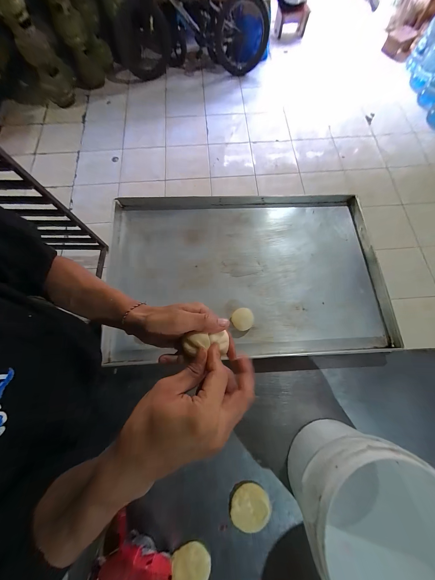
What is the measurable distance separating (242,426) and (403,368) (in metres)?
0.417

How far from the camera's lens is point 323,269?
53.9 centimetres

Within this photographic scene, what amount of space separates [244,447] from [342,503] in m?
0.238

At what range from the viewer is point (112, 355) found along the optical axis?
466 millimetres

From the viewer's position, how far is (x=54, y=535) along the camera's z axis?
175 mm

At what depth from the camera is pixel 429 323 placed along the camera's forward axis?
1385mm

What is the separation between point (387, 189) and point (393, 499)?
209.1 centimetres

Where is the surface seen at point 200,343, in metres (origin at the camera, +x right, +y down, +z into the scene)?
(-0.019, 0.062, 0.225)

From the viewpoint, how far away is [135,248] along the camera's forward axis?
54.8 centimetres

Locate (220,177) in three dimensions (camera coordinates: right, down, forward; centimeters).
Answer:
(3.0, -101.6, 174.2)

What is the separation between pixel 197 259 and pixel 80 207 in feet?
5.090

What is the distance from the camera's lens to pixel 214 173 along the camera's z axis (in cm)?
173.3

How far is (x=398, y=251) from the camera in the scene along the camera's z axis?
150.1cm

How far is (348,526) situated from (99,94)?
320.5cm

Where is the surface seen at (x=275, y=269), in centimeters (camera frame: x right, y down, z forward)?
(16.3, -5.7, 53.9)

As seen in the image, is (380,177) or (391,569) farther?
(380,177)

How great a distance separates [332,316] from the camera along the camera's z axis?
501 mm

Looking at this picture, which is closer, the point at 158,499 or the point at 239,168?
the point at 158,499

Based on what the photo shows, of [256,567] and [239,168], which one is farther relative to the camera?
[239,168]

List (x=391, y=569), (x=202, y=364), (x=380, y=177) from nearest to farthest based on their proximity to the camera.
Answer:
(x=202, y=364), (x=391, y=569), (x=380, y=177)

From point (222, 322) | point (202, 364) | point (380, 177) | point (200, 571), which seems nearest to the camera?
point (202, 364)

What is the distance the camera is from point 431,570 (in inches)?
11.60

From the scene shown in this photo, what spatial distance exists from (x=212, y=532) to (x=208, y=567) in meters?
0.047
